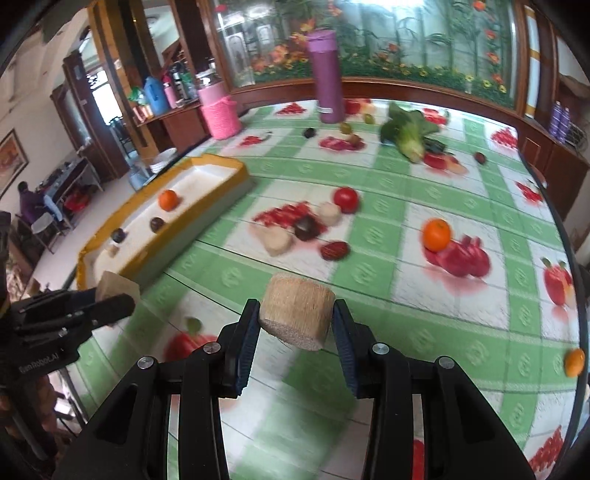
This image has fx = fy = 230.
(1) What width must the gripper clear to close on the tomato (centimeters)? A rough figure will do.
Solution: 3
(2) Looking at the dark fruit, how wide is it (centimeters)? A rough figure will do.
Solution: 3
(3) From the camera's point of view, which is nearer: the purple flask or the dark fruit?
Solution: dark fruit
(4) Estimate how far the pink-sleeved jar at x=220, y=111 lies from the red date at x=335, y=250 in the physical scene. I need it in centimeters. A rough figure will do.
Solution: 45
